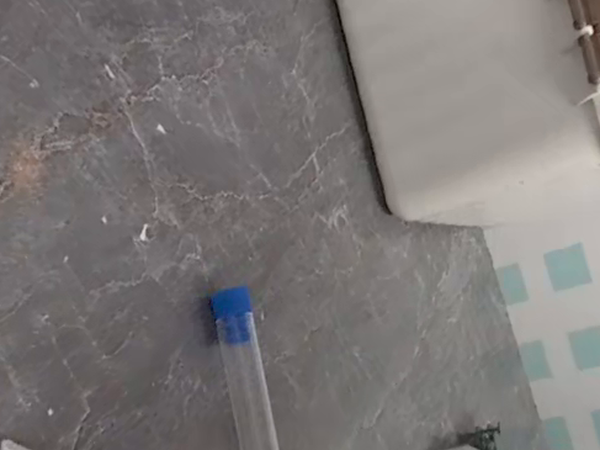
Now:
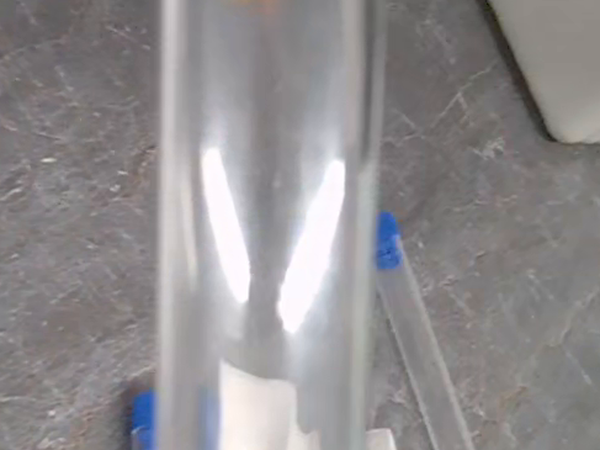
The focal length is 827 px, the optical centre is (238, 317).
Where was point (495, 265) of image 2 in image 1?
[326, 341]
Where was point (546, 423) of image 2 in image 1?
out of view
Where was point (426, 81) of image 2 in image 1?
[285, 137]
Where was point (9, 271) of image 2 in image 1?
out of view
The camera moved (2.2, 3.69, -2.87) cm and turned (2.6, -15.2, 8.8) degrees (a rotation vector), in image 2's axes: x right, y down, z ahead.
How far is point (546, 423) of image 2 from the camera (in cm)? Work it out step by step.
Same point in image 1: out of view, so can't triangulate
Estimated depth ~ 37.3 cm
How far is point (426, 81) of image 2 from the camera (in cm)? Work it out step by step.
Same point in image 1: (285, 137)
Lens distortion: small, but non-square pixels can throw off triangulation
Estimated depth ~ 42.2 cm
